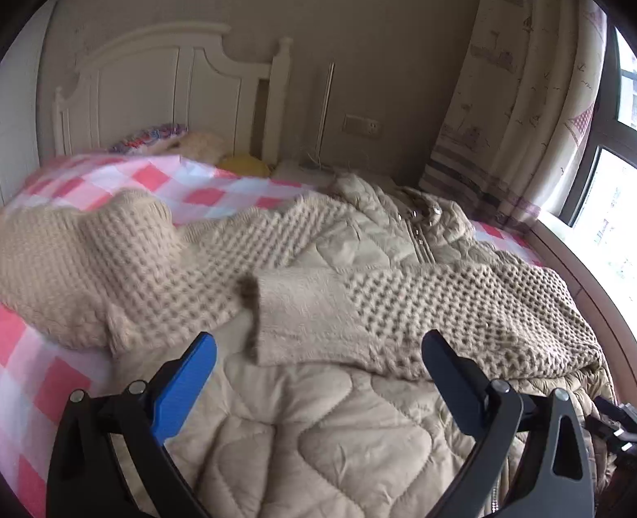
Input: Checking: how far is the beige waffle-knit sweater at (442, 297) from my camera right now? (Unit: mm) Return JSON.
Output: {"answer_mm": 252}
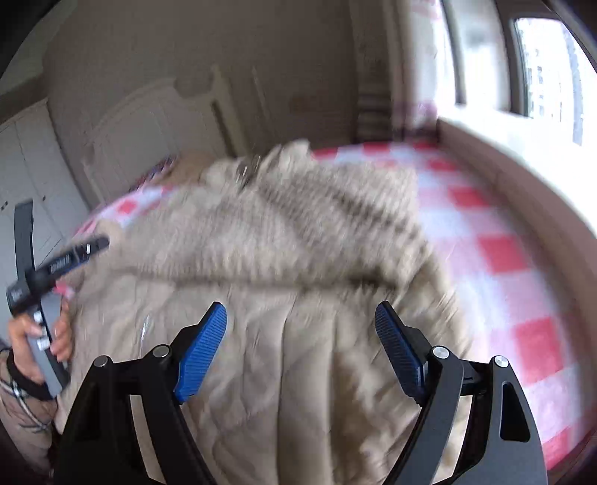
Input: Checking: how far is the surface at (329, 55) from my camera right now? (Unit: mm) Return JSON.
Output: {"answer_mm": 805}
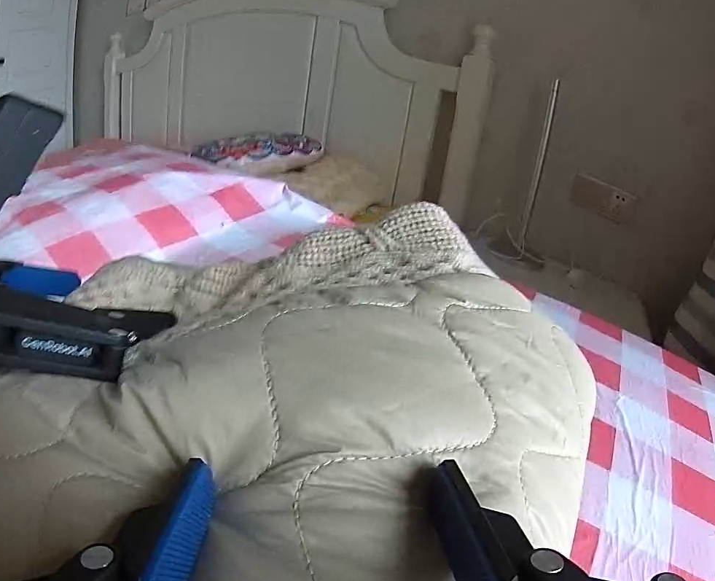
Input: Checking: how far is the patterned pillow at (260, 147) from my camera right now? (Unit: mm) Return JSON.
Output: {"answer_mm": 1051}
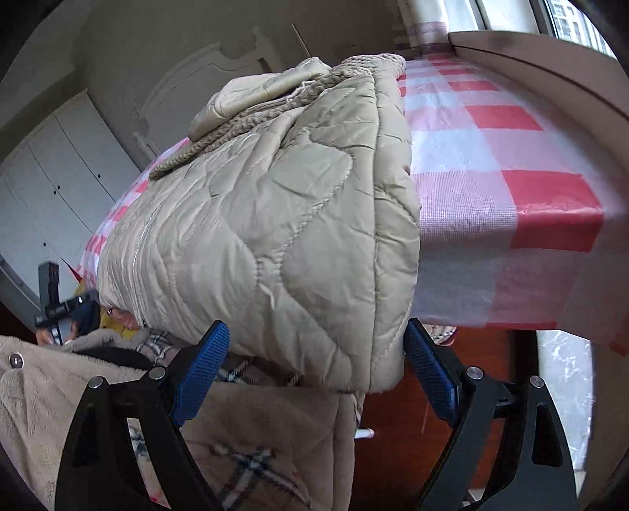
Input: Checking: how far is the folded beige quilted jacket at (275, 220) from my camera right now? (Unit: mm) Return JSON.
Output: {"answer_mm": 109}
